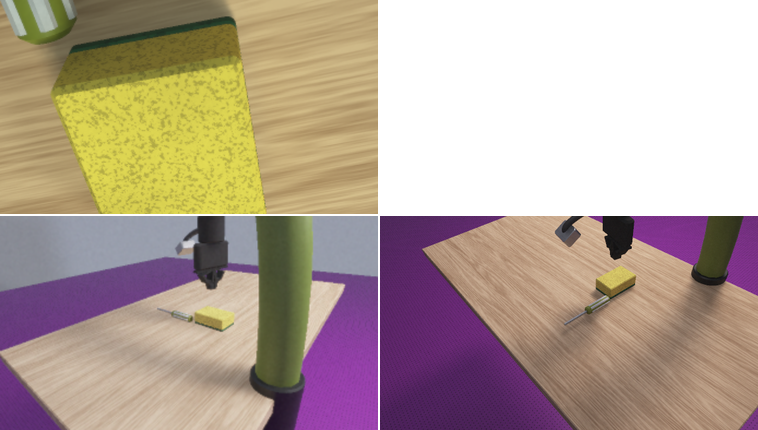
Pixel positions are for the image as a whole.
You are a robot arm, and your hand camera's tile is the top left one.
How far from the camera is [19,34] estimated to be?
172 mm

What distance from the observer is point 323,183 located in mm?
226

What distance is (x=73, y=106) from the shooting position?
0.553 ft

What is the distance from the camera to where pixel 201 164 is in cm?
17.9

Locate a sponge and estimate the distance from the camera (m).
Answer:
(168, 150), 0.176 m

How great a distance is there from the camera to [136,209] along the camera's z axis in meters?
0.189
